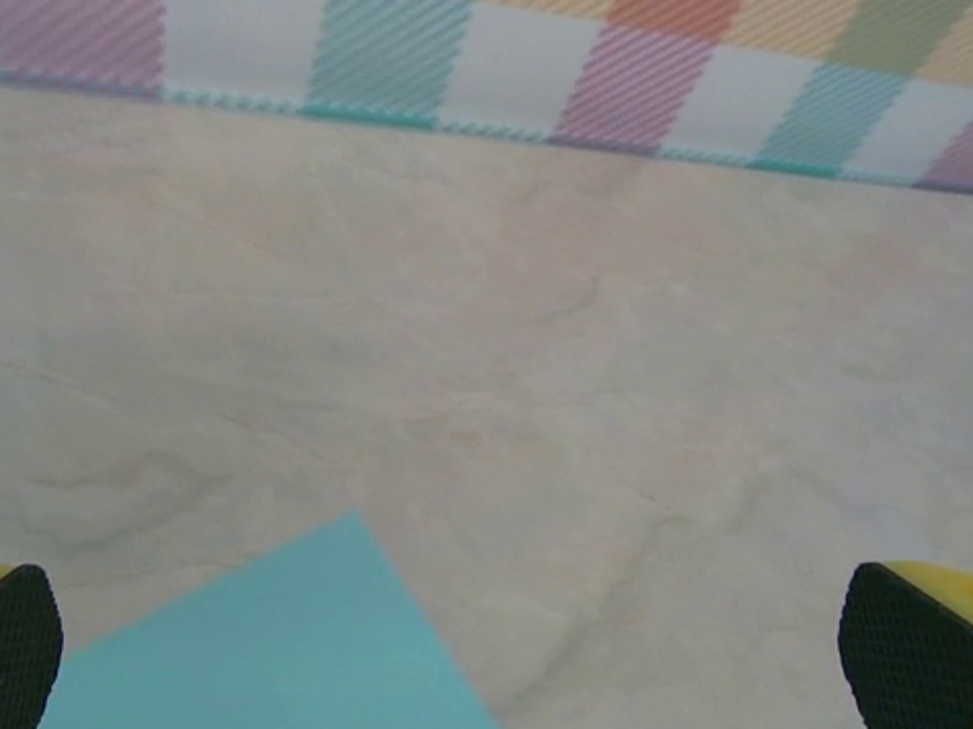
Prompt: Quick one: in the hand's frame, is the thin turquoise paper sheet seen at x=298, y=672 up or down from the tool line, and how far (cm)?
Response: down: 17 cm

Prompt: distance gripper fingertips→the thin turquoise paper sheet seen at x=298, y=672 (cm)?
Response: 21 cm

